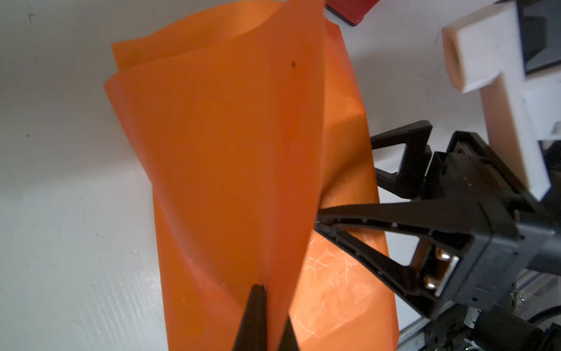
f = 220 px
Judging from the image, how far is the spot at pixel <467, 230> from the paper at pixel <346, 147>? A rough figure will do.
7 cm

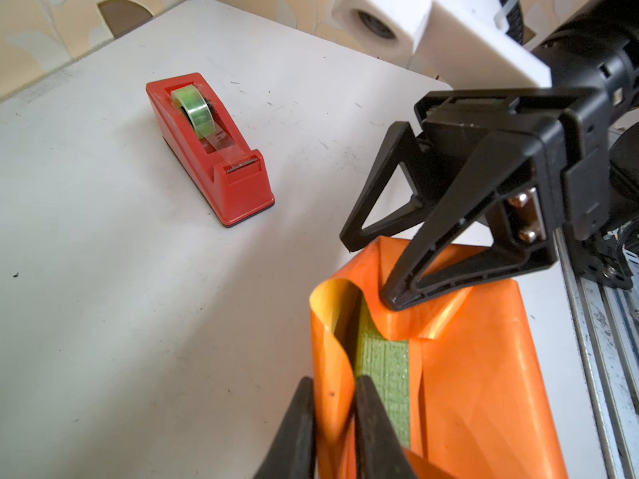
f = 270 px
Judging from the image, how far is the tape dispenser at pixel <208, 149> from the gift box at pixel <383, 364>? A rough figure will do.
25 cm

